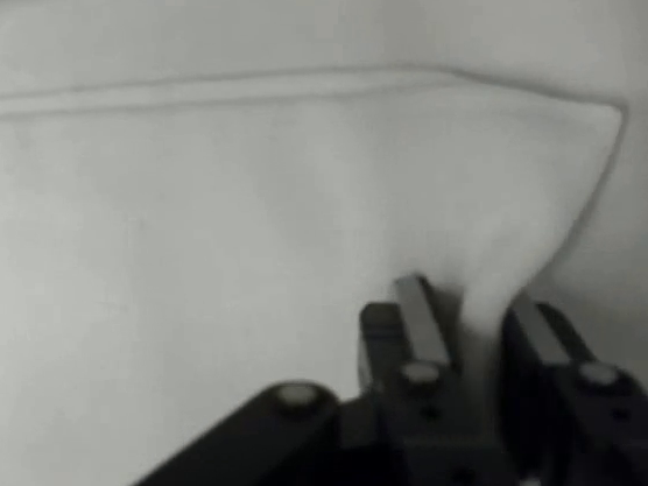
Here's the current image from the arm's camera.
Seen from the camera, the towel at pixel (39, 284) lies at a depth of 8.2 inches.
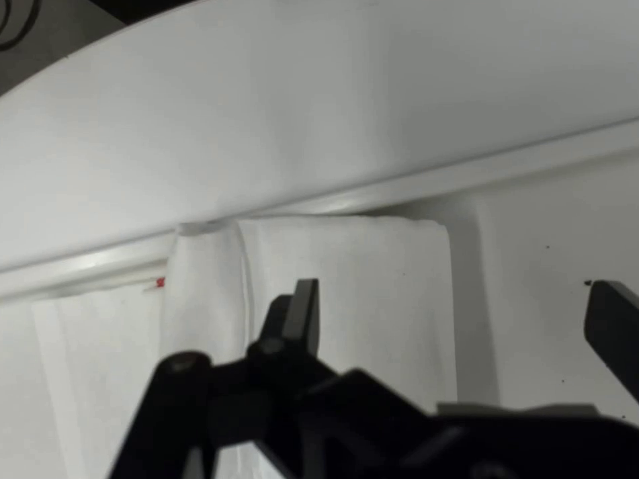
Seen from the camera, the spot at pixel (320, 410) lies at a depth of 3.6 inches.
